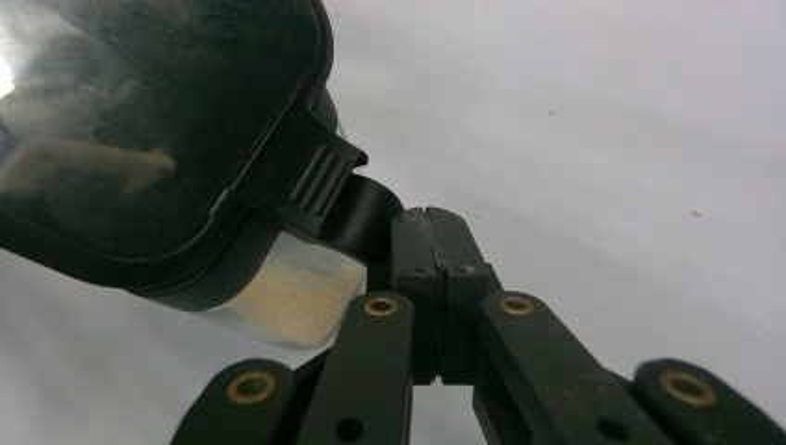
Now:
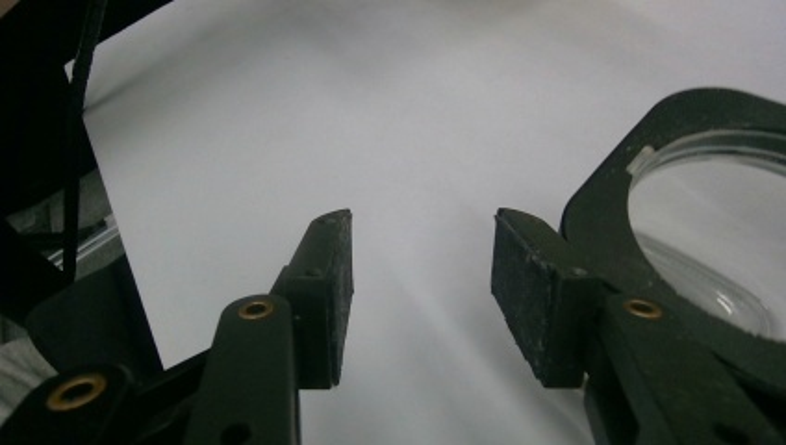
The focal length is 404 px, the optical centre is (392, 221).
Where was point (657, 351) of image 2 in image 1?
on the gripper
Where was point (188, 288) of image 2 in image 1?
out of view
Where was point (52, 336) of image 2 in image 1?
out of view
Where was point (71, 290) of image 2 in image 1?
out of view
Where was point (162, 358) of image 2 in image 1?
out of view
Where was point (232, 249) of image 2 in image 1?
out of view
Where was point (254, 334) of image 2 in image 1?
on the gripper
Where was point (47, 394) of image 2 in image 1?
on the gripper
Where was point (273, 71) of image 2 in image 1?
out of view
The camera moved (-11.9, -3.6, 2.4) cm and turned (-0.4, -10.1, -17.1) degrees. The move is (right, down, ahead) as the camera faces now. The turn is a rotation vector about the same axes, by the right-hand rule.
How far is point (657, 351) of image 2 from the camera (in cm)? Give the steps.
Same point in image 1: it moves with the camera, so can't triangulate
Depth ≈ 5.7 cm
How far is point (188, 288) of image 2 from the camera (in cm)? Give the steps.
Same point in image 1: out of view, so can't triangulate
Depth ≈ 22.3 cm
